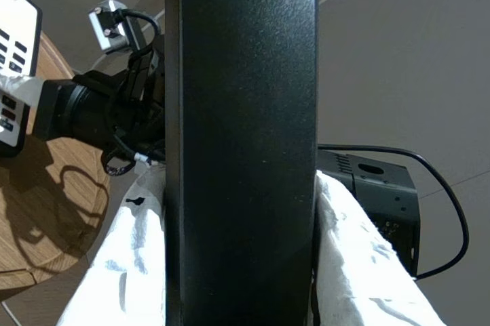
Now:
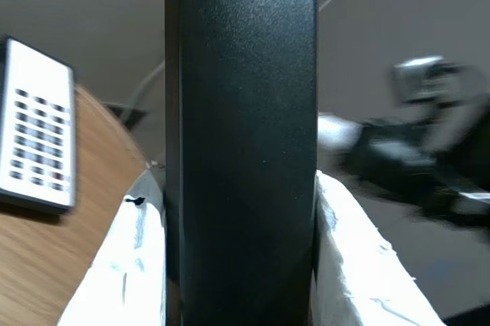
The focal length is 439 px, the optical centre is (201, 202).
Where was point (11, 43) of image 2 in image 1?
out of view
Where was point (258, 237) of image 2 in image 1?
moved
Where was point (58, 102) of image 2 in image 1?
[20, 41]
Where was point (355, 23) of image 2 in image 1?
[321, 41]
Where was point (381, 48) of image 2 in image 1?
[340, 69]
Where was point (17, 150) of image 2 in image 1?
out of view
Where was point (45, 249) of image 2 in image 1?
out of view
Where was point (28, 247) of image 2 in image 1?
out of view
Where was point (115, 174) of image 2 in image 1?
hidden
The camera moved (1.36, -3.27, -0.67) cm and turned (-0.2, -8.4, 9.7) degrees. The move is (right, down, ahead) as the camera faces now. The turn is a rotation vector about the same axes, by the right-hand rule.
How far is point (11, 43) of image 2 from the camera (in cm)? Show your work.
Same point in image 1: out of view, so can't triangulate
Depth by eye ≈ 50.4 cm
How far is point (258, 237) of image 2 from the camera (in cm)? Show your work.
Same point in image 1: it moved, so can't triangulate
Depth by eye ≈ 11.1 cm
